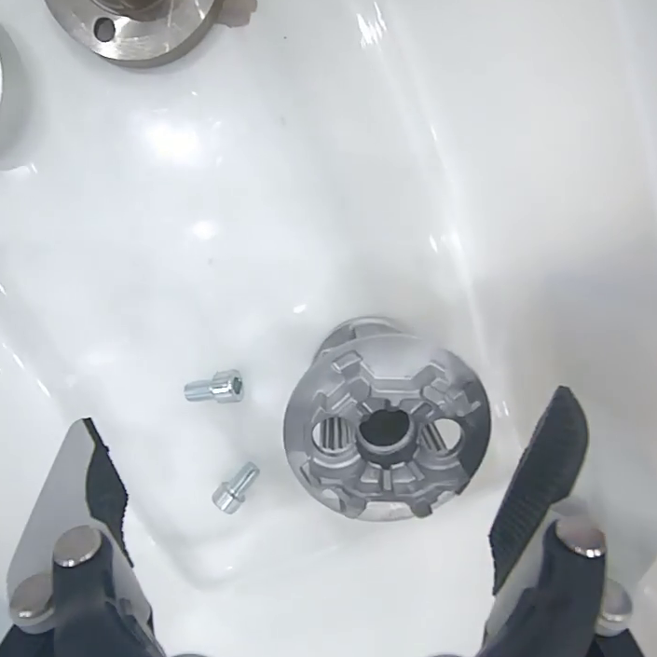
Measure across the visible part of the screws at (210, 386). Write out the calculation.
True size ≈ 2.4 cm
Edges: (184, 386), (242, 386)
Size in pixels = 242 − 184 = 58 px
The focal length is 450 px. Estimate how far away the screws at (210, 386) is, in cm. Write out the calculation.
Distance = focal length × true size / size in pixels = 450 × 2.4 / 58 = 18.6 cm
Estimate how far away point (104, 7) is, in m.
0.13
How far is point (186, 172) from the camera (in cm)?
15.6
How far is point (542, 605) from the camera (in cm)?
7.0
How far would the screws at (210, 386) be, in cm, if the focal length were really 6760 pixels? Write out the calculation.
Distance = focal length × true size / size in pixels = 6760 × 2.4 / 58 = 279.7 cm
